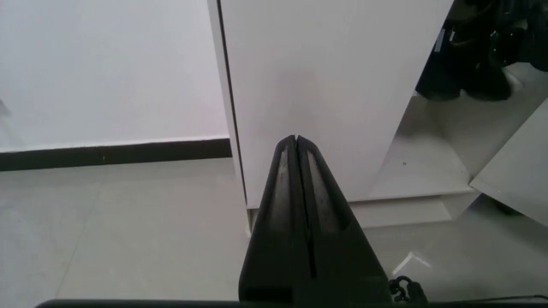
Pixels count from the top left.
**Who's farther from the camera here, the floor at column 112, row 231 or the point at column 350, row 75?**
The floor at column 112, row 231

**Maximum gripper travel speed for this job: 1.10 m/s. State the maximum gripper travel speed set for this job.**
The maximum gripper travel speed is 1.10 m/s.

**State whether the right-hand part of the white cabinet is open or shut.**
Open, with the inside showing.

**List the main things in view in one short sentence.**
A white cabinet with dark items on a shelf, a white wall with a black baseboard, a pale floor and a black gripper are in view.

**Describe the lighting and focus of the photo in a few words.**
Dim lighting, slightly soft focus.

